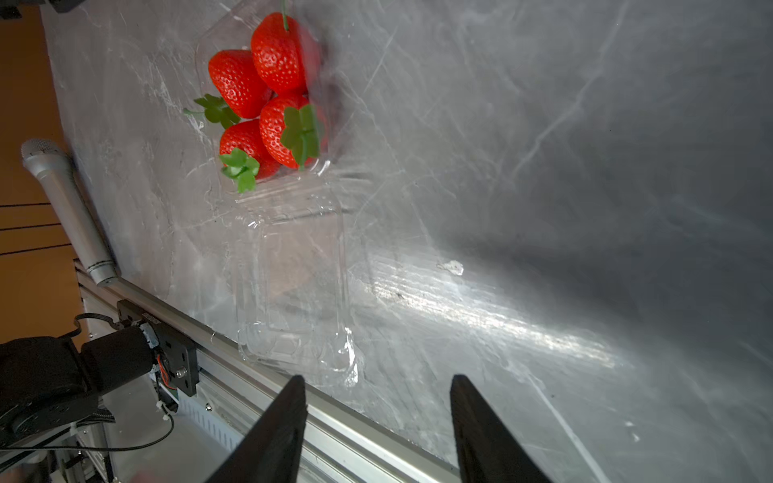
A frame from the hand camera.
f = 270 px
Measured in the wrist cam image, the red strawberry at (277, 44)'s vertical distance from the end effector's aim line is four inches up.
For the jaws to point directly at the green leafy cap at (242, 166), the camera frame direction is up.
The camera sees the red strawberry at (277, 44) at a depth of six inches.
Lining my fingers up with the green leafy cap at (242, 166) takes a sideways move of four inches to the left.
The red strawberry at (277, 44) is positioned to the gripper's left.
